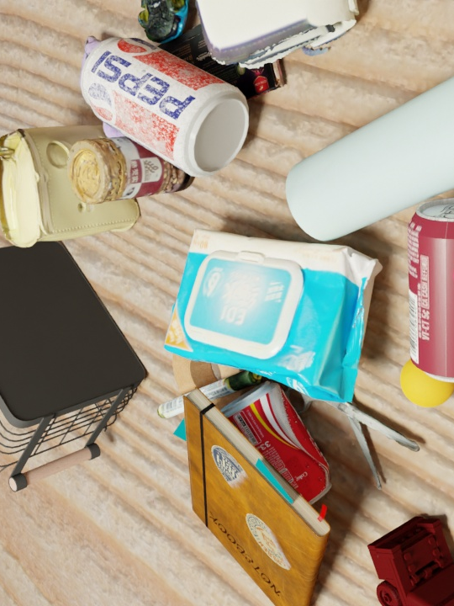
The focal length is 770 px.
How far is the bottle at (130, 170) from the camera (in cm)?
69.3
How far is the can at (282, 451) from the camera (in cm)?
66.9
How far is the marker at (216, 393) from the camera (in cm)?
71.7
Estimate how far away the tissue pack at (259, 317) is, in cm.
63.2
